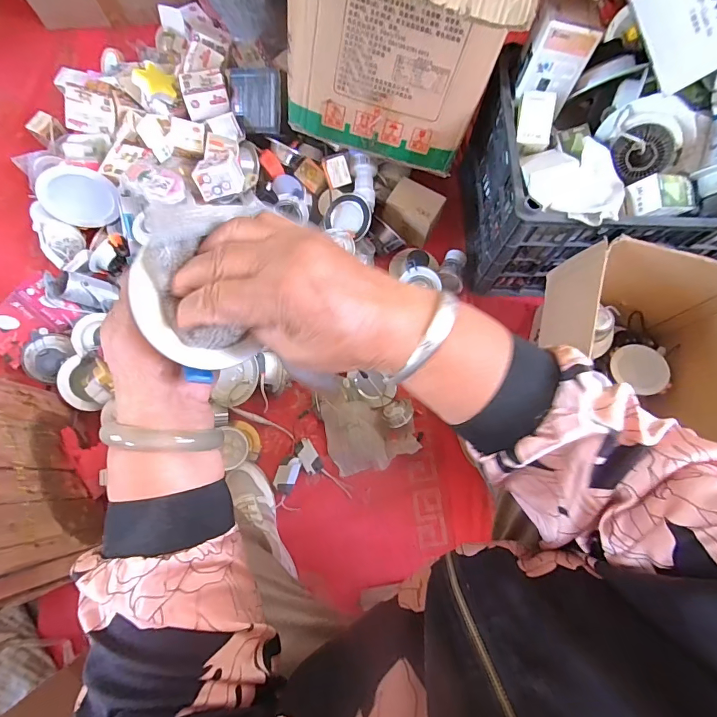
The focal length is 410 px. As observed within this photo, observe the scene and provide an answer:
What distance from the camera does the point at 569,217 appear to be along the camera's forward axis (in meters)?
0.631

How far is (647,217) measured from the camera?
639mm

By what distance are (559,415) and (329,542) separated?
637 millimetres

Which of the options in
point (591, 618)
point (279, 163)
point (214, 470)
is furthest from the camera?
point (279, 163)

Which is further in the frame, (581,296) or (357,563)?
(357,563)

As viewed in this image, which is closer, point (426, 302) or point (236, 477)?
point (426, 302)

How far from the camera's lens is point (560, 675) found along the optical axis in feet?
0.648

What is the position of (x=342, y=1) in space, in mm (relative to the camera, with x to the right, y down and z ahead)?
(-23, -520, 604)

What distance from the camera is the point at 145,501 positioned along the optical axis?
0.251 metres

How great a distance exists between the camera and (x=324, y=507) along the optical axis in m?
0.777

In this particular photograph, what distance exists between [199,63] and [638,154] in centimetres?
84.1

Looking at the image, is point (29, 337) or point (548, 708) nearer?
point (548, 708)

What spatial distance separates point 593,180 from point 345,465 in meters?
0.625

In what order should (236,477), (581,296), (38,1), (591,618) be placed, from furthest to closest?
(38,1) > (236,477) > (581,296) > (591,618)

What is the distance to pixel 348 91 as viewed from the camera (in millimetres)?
701

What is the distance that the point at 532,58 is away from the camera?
2.161ft

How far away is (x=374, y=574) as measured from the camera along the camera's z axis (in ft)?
2.481

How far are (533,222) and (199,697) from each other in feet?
2.270

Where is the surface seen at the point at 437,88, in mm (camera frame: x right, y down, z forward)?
(130, -445, 684)

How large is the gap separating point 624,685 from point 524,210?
593 millimetres

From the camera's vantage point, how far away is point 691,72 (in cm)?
60.3

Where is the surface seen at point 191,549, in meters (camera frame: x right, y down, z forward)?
(-0.101, 0.115, 0.250)

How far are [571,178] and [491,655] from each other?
0.642 m
